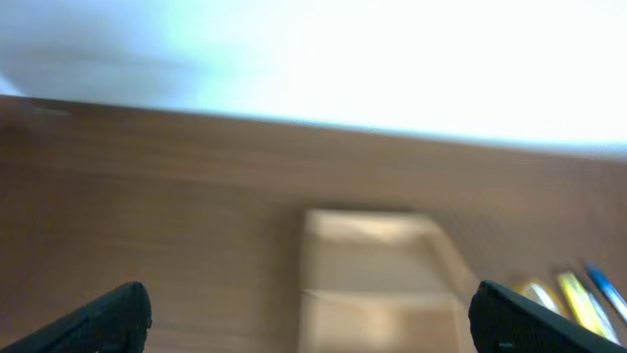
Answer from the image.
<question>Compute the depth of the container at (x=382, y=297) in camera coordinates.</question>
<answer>0.509 metres</answer>
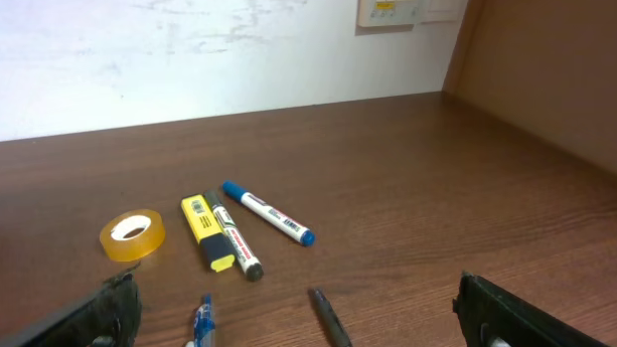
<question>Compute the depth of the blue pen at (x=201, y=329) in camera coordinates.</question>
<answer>0.240 metres</answer>
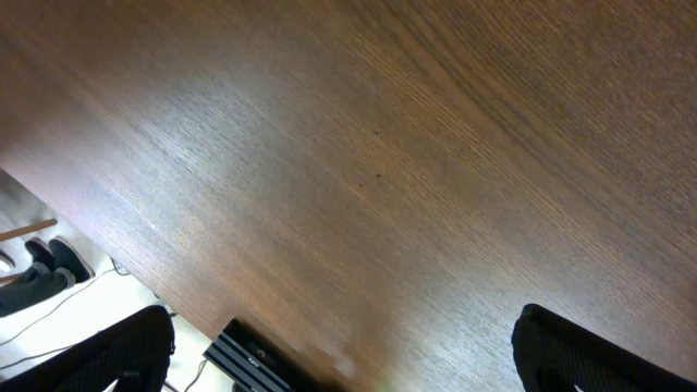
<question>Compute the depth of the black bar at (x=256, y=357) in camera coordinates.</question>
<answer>0.381 metres</answer>
